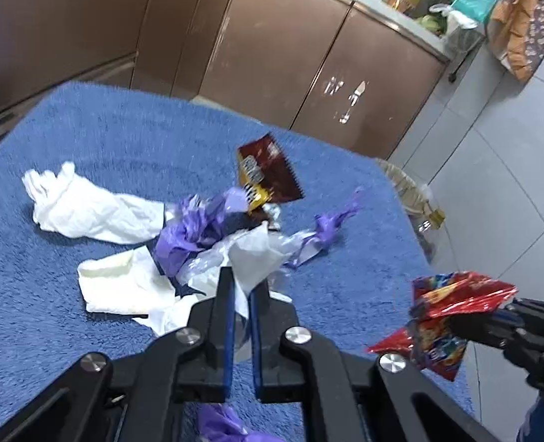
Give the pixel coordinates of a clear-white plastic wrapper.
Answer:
[255, 253]

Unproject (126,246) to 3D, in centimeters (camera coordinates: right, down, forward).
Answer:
(-12.7, 2.4, 24.9)

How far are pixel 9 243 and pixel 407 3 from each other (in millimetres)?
1800

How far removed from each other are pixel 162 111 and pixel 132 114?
0.048m

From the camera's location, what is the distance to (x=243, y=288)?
0.369 ft

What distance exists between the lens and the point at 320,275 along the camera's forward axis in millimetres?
320

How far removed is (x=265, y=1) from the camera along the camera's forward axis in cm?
97.4

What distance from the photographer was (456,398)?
26.7 centimetres

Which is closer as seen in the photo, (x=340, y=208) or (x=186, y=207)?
(x=186, y=207)

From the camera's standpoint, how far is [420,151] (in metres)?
1.074

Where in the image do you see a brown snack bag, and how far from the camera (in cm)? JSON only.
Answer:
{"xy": [270, 173], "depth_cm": 26.9}

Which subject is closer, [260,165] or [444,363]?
[444,363]

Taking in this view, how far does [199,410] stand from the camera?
175mm

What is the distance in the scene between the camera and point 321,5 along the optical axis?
94.9cm

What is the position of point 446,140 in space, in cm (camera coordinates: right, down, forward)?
(68.1, -29.0, 101.6)

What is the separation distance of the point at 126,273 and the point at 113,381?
17.2cm

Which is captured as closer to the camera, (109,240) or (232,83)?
(109,240)

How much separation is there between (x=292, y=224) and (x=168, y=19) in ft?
2.295

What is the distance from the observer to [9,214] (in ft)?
0.670
